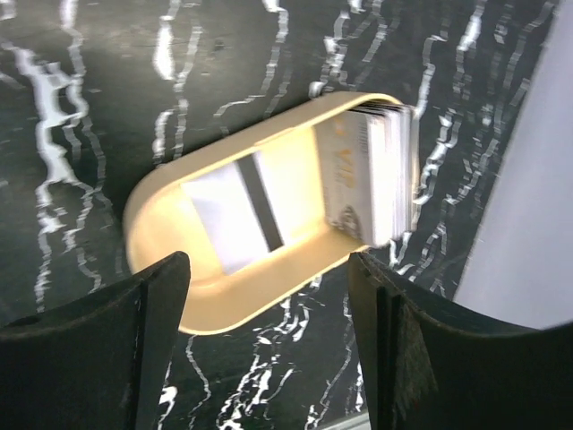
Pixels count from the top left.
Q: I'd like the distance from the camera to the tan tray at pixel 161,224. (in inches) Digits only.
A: 8.4
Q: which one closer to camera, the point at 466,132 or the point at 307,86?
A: point at 307,86
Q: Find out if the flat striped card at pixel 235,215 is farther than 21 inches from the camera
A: no
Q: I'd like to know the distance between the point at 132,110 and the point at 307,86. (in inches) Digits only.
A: 4.3
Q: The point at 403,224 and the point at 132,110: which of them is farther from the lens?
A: point at 403,224
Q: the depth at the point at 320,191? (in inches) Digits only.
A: 10.2
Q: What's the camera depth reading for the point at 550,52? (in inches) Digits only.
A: 13.3
